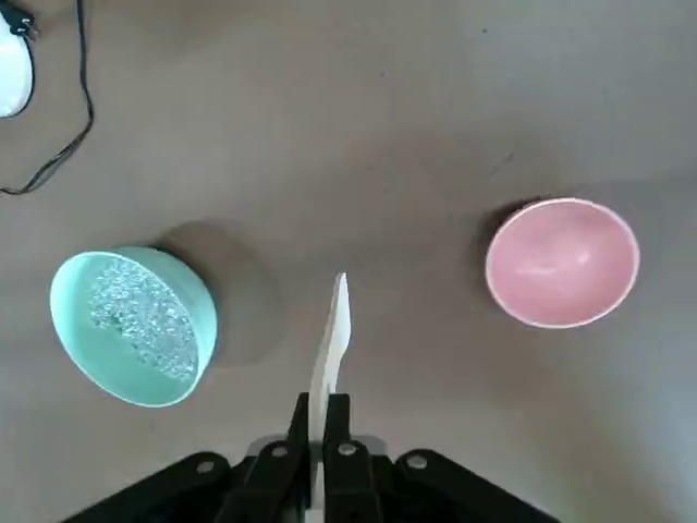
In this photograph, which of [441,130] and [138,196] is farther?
[138,196]

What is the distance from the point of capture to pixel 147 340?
1.772ft

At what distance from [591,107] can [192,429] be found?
66.6 cm

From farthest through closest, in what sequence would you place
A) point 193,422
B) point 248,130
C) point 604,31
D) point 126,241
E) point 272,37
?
1. point 193,422
2. point 126,241
3. point 248,130
4. point 272,37
5. point 604,31

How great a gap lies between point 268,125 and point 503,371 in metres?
0.372

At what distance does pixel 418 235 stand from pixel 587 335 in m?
0.202

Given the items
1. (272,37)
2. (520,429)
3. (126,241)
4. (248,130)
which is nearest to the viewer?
(272,37)

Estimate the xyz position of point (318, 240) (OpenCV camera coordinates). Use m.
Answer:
(-0.035, -0.026, 0.474)

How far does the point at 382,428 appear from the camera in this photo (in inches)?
21.63

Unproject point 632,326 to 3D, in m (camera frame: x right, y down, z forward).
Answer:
(0.282, 0.063, 0.418)

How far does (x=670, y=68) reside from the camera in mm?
337

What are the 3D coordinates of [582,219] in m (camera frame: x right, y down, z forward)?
(0.204, -0.039, 0.369)

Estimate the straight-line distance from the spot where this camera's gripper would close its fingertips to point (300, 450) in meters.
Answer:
0.044

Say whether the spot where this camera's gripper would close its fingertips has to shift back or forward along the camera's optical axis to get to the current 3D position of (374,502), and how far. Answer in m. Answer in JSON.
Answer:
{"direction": "back", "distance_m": 0.075}

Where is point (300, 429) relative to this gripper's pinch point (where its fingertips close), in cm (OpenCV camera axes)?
(-0.6, -0.6, -3.2)

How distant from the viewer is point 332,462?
4.05 inches

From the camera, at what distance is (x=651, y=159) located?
0.362m

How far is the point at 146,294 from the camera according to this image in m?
0.516

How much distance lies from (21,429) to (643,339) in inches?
39.16

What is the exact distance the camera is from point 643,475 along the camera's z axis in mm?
477

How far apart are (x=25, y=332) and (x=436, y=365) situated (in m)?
0.641

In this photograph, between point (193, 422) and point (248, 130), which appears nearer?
point (248, 130)

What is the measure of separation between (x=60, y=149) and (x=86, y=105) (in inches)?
3.00

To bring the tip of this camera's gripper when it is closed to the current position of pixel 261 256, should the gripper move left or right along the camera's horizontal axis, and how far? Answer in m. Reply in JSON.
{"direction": "left", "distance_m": 0.096}

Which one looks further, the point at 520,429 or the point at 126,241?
the point at 126,241

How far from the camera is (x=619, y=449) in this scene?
0.472 m

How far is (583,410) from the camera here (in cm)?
46.6
